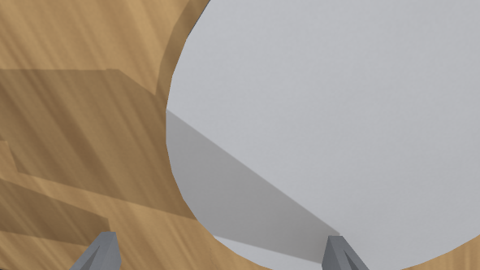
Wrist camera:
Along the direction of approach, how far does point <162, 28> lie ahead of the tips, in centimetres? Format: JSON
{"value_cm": 0.5}
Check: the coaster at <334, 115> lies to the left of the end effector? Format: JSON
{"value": false}
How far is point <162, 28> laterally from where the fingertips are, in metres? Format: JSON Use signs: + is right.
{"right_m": -0.013}
